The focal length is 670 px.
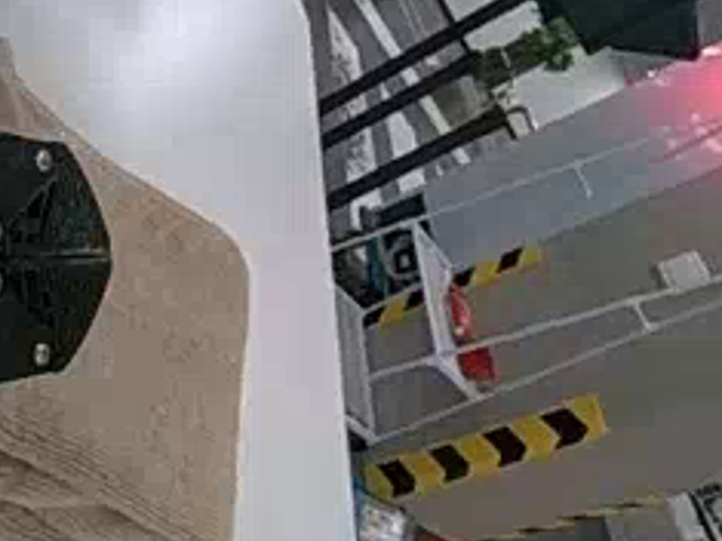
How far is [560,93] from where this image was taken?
9.576 metres

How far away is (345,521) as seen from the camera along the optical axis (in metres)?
0.431

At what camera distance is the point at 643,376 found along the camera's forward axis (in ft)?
6.380

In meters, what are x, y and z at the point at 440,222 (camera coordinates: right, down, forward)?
(0.311, -0.189, 2.642)

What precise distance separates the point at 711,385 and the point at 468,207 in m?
1.078

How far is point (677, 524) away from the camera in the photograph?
665.5 centimetres

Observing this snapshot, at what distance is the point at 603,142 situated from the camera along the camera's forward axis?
247.4 cm

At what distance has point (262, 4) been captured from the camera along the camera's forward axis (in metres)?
0.686

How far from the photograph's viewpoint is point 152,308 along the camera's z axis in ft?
0.966

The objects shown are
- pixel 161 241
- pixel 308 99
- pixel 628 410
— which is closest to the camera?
pixel 161 241

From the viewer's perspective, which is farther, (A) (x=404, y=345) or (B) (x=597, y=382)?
(A) (x=404, y=345)

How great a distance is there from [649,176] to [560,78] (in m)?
8.086

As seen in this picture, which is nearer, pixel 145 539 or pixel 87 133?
pixel 145 539

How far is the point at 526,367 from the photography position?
2.130 m

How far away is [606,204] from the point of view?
2.315 meters

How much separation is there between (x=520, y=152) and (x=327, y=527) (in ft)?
7.928

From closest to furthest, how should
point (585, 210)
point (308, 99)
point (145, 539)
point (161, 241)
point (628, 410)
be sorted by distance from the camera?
point (145, 539) → point (161, 241) → point (308, 99) → point (628, 410) → point (585, 210)

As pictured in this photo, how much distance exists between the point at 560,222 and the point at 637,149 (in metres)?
0.368

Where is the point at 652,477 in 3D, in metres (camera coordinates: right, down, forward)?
(0.982, 0.699, 2.303)

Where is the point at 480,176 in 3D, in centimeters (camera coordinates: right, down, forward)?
(47.5, -37.5, 268.0)

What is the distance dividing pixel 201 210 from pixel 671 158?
219.9 centimetres

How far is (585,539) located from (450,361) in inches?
146.80

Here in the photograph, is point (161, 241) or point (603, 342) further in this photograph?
point (603, 342)
